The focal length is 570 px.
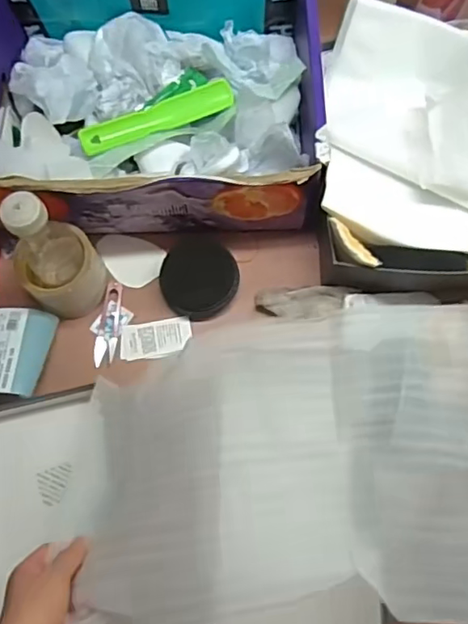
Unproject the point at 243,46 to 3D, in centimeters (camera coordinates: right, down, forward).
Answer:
(1.3, -32.8, 69.8)

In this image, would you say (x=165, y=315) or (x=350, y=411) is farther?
(x=165, y=315)

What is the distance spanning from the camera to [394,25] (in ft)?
2.161

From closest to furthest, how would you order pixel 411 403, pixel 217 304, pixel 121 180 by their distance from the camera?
pixel 411 403 → pixel 121 180 → pixel 217 304

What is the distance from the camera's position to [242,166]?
0.639 m

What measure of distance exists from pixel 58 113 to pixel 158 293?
250 millimetres

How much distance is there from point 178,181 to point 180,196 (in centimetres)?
3.6

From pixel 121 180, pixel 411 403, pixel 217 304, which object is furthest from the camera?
pixel 217 304

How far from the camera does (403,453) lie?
0.486 m

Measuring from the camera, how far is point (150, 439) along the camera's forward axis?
0.534 metres

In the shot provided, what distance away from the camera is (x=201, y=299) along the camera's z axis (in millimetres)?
684

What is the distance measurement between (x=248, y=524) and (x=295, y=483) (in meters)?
0.055

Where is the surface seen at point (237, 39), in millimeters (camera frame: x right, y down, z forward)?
(5, -342, 707)

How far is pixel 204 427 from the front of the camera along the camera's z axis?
516 millimetres

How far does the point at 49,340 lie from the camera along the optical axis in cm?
66.9

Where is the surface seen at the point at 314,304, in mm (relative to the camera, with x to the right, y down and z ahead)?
(94, -8, 647)

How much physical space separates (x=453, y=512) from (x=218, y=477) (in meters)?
0.204

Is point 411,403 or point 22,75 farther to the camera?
point 22,75

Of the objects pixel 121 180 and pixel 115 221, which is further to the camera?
pixel 115 221

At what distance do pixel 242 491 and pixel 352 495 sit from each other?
0.318 ft

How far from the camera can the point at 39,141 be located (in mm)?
691

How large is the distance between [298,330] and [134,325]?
23.2 cm

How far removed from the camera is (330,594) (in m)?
0.480
